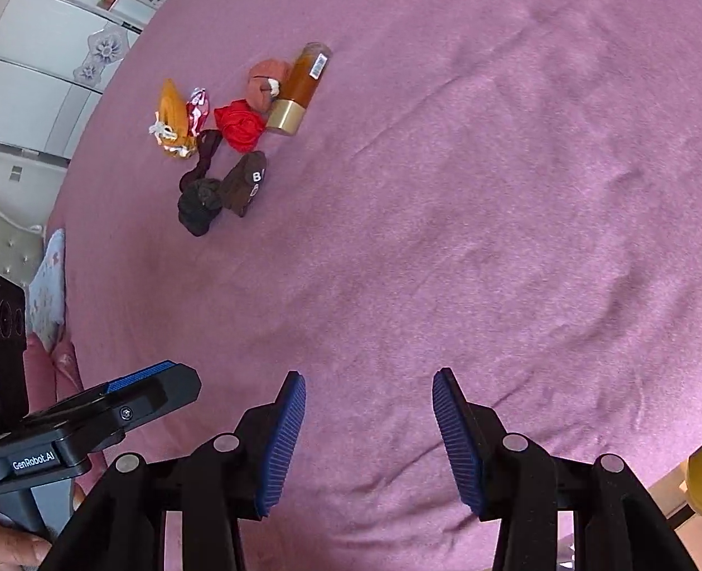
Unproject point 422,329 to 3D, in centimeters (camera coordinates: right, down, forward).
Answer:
(5.4, 3.3, 25.5)

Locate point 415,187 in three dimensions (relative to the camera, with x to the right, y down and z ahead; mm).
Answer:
(52, -80, 270)

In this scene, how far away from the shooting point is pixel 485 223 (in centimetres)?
23.4

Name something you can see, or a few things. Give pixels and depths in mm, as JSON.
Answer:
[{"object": "orange pouch", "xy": [173, 123], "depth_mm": 422}, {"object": "gold cap", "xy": [285, 118], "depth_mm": 336}, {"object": "red-and-silver wrapper", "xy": [197, 110], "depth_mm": 444}]

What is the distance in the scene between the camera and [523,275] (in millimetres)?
216

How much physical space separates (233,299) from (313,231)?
133 millimetres

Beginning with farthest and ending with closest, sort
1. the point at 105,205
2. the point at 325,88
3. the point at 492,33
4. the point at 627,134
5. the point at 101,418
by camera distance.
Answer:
the point at 105,205, the point at 325,88, the point at 492,33, the point at 627,134, the point at 101,418

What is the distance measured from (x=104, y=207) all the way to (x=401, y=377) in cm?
88.1

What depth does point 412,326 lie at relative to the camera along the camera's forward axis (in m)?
0.26

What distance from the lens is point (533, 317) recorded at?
209 millimetres

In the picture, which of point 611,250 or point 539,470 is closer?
point 539,470

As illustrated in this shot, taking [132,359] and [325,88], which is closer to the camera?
[325,88]

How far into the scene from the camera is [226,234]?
0.40 metres

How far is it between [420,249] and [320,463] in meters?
0.21

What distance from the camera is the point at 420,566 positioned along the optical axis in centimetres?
21.5

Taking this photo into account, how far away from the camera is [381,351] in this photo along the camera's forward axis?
272 mm

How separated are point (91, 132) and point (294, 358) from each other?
148.0 cm

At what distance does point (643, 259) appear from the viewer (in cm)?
16.6
